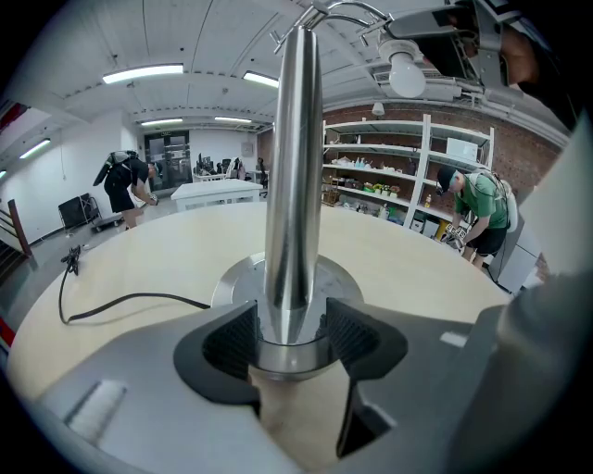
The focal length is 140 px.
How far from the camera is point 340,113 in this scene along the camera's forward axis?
108.16 inches

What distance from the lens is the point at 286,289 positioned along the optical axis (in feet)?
0.30

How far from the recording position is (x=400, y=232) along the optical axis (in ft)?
1.12

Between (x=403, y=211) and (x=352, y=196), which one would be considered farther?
(x=352, y=196)

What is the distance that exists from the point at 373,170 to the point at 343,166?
2.324ft

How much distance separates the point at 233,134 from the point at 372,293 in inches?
247.17

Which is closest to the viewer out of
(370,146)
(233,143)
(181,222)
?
(181,222)

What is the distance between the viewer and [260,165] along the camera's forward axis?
397.0cm

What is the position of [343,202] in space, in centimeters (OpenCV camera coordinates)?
(120.9, -73.0, 311.5)

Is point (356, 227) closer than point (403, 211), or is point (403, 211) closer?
point (356, 227)

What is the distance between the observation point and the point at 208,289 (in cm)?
15.7

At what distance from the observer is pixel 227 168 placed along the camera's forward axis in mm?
3768

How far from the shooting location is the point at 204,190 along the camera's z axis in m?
0.82

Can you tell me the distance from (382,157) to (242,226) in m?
3.21

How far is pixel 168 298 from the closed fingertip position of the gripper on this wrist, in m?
0.16

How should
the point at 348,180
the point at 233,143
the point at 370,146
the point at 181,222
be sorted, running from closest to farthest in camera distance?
the point at 181,222 → the point at 370,146 → the point at 348,180 → the point at 233,143

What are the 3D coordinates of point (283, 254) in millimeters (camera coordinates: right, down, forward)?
(-5, 13, 85)

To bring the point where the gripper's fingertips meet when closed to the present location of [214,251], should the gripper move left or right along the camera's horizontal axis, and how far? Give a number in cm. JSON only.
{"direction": "left", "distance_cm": 15.1}

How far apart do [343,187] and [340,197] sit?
546 mm

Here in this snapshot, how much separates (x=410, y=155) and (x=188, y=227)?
10.213 ft

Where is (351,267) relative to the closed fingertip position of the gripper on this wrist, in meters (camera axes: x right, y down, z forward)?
(0.086, 0.000, 0.095)

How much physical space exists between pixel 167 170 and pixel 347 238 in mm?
6157

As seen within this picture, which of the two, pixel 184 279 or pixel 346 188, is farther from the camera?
pixel 346 188

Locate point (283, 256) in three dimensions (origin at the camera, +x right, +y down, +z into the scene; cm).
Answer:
(-0.5, 1.5, 8.6)

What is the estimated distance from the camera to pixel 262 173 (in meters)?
4.08

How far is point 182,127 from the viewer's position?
3.47 meters

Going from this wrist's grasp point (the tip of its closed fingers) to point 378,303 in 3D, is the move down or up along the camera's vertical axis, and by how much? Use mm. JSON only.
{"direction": "down", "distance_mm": 31}
